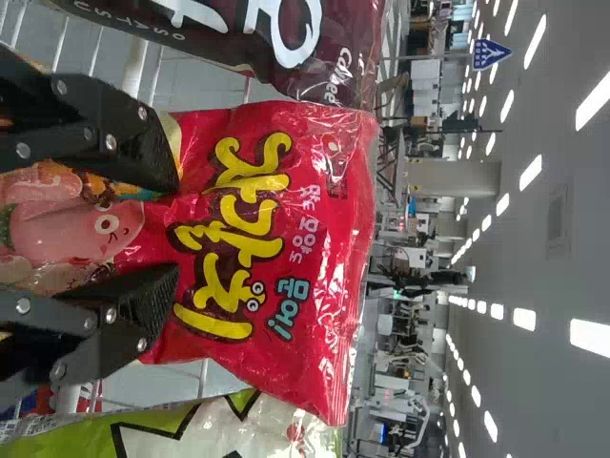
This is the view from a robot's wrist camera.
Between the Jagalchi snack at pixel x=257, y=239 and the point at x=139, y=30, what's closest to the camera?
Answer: The Jagalchi snack at pixel x=257, y=239 is nearer the lens.
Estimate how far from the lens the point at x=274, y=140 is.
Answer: 15.8 cm from the camera.
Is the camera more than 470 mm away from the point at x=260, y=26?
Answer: No
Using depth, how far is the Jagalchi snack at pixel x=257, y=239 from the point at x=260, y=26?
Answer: Looks like 12.1 cm.
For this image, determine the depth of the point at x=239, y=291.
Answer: The depth is 15.1 cm.
